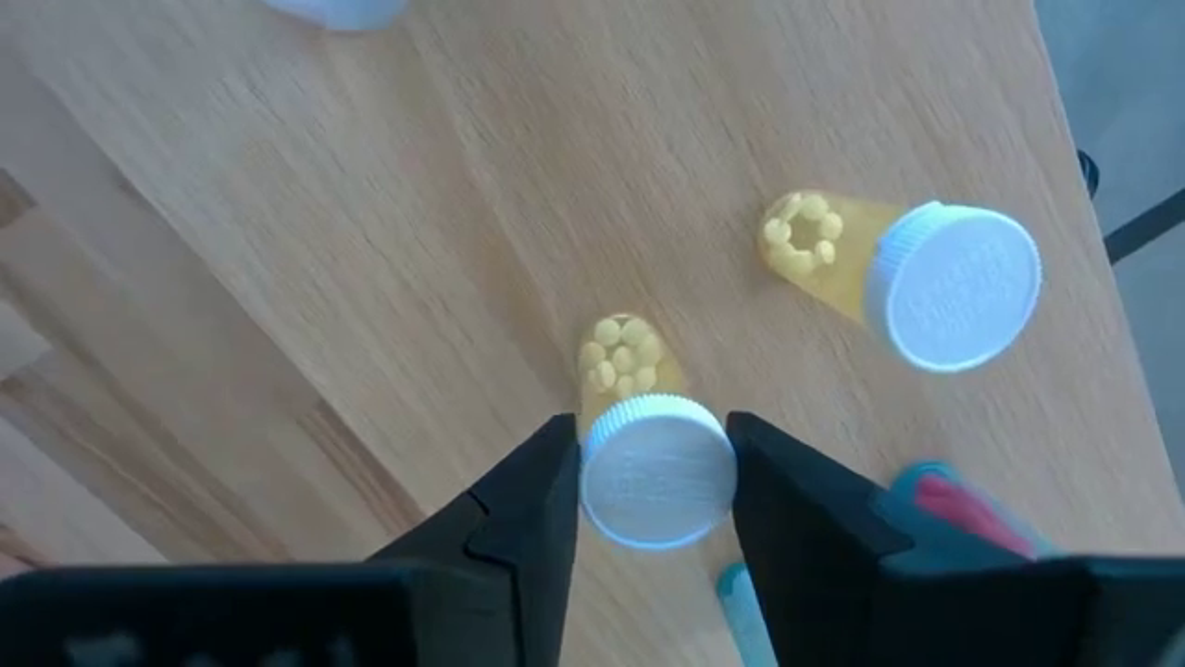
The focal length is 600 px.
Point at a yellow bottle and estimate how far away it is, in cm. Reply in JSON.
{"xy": [928, 269], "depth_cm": 9.2}
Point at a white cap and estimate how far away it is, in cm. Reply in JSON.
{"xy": [660, 460], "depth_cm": 9.5}
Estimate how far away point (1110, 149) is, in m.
1.21
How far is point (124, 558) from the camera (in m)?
0.32
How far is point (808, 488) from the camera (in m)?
0.07
